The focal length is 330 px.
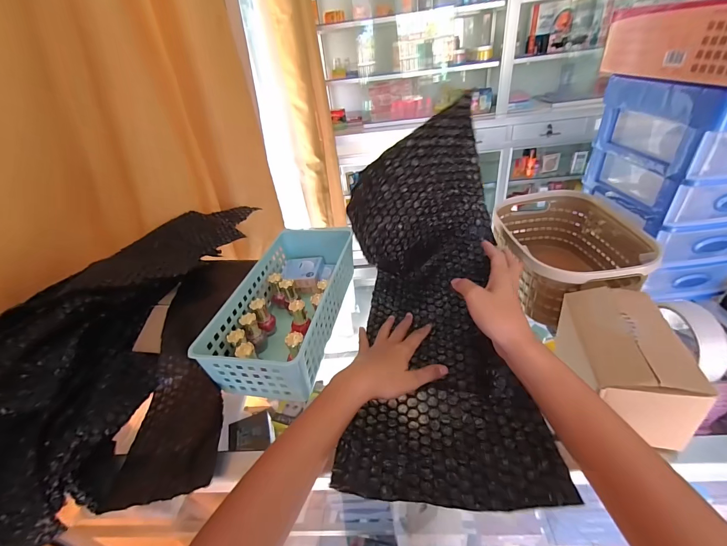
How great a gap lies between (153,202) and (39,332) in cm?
35.8

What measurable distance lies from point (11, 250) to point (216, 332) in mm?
299

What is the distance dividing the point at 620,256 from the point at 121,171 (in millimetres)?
828

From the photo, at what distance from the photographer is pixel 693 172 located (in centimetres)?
35.6

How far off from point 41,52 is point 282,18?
86.1 centimetres

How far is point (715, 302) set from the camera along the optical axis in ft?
1.454

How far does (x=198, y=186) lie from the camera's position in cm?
73.8

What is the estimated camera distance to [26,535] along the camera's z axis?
31.4 cm

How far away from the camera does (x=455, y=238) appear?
20.32 inches

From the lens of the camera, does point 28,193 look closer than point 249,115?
Yes

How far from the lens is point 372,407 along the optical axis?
0.374 m

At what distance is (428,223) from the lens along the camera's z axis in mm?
473

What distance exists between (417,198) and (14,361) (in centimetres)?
51.3

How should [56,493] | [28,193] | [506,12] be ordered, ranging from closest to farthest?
1. [56,493]
2. [28,193]
3. [506,12]

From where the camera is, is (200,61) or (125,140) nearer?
(125,140)

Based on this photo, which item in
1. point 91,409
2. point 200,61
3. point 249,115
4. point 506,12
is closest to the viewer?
point 91,409

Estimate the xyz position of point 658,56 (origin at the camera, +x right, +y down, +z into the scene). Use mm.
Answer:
(324, -237, 357)

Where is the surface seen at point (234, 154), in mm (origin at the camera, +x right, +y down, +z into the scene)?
(-299, -272, 750)

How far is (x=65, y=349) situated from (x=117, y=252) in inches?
9.61

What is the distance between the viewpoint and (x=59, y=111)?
0.462m

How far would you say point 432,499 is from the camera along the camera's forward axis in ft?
0.904

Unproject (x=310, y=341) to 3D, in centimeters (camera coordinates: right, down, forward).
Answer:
(-6.3, 8.2, 38.8)

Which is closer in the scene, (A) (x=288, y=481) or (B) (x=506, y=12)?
(A) (x=288, y=481)
